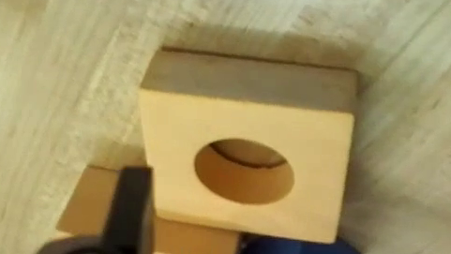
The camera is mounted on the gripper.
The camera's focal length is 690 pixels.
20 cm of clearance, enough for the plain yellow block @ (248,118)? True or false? true
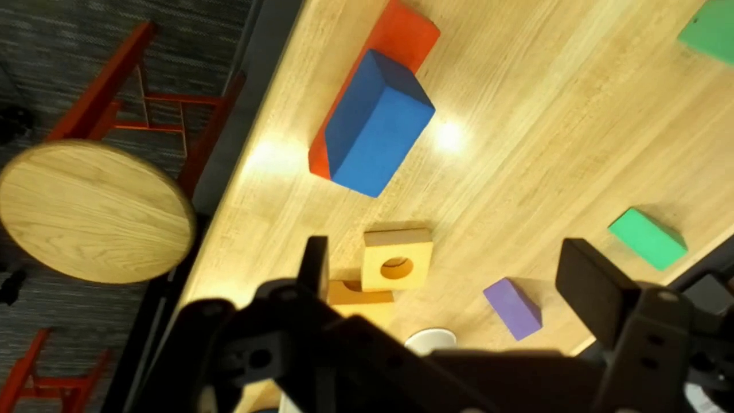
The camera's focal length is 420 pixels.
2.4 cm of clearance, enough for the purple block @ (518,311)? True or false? false
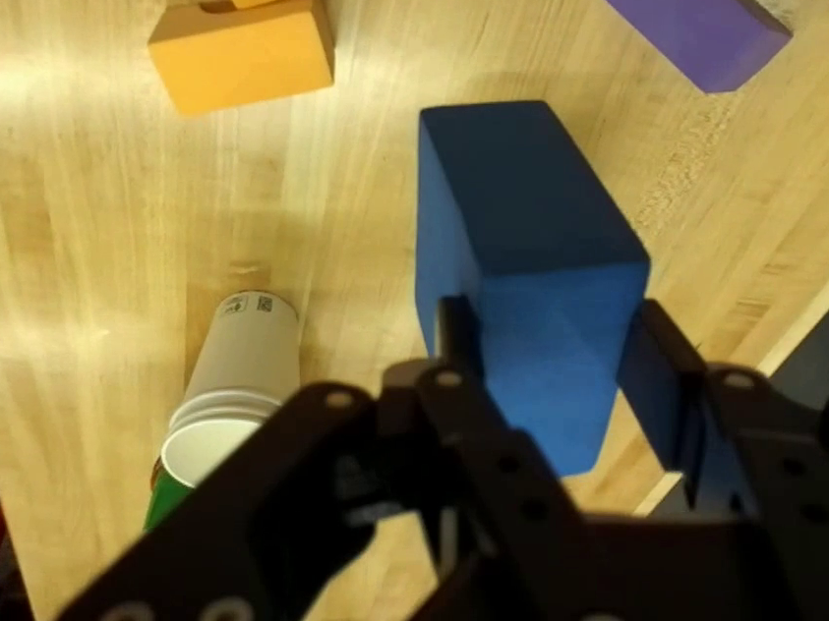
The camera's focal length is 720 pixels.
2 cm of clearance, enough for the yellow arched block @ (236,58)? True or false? false
